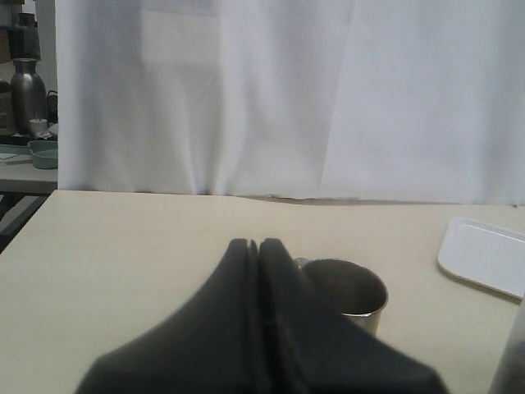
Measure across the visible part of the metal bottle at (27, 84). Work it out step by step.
True span ≈ 15.6 cm
Opposite edges: (25, 58), (31, 119)
Apparent span = √((31 - 25)² + (119 - 58)²) = 61 px
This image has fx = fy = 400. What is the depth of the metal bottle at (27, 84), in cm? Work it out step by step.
Distance from the camera = focal length · true span / apparent span = 400 · 15.6 / 61 = 102.3 cm
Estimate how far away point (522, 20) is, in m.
0.659
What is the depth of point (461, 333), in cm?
44.3
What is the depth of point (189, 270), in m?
0.510
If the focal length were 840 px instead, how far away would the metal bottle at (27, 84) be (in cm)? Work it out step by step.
Distance from the camera = focal length · true span / apparent span = 840 · 15.6 / 61 = 214.8 cm
